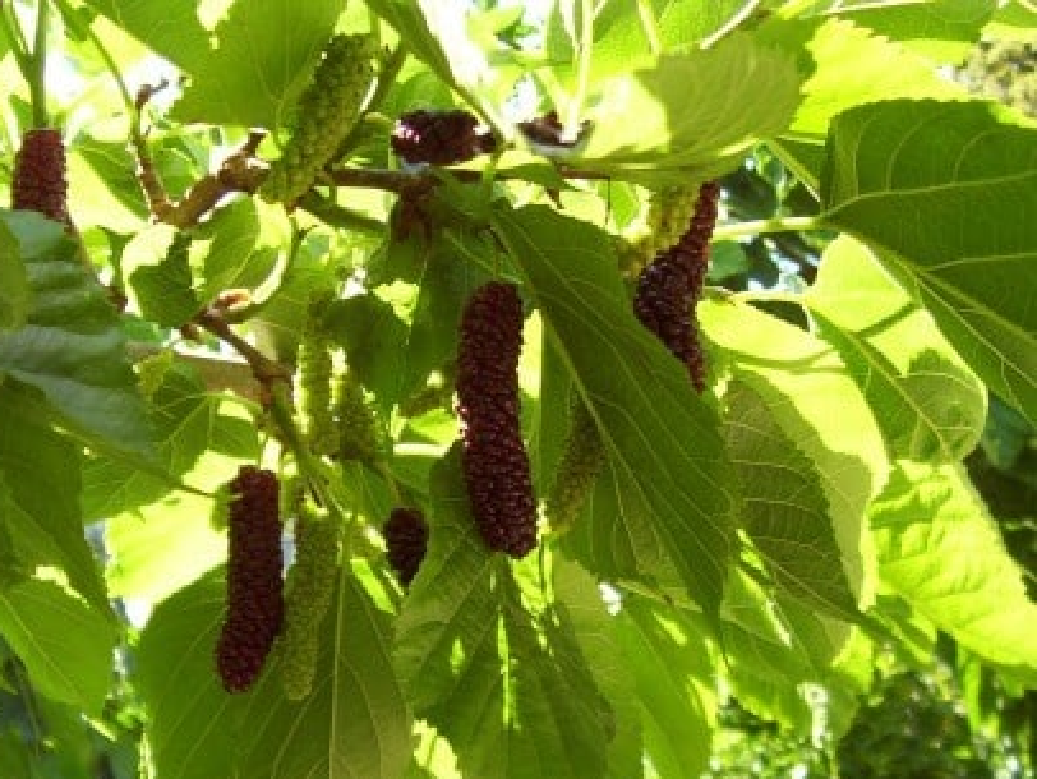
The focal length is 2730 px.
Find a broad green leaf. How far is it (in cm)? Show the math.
Pixel: (632, 397)
Endpoints: (535, 208), (719, 606)
Size in the image = sqrt((719 - 535)^2 + (606 - 208)^2) = 438 px
Actual size: about 12.0 cm
Depth = focal length * actual size / size in the image = 2730 * 12.0 / 438 = 74.8 cm
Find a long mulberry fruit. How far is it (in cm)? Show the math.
Pixel: (494, 420)
Endpoints: (484, 284), (507, 552)
Size in the image = sqrt((507 - 484)^2 + (552 - 284)^2) = 269 px
Actual size: about 7.4 cm
Depth = focal length * actual size / size in the image = 2730 * 7.4 / 269 = 75.1 cm
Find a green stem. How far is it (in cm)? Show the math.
Pixel: (767, 226)
Endpoints: (713, 233), (821, 223)
Size in the image = sqrt((821 - 713)^2 + (233 - 223)^2) = 108 px
Actual size: about 3.1 cm
Depth = focal length * actual size / size in the image = 2730 * 3.1 / 108 = 78.4 cm
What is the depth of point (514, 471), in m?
0.75
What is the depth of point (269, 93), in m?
0.77
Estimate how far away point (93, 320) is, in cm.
65.5
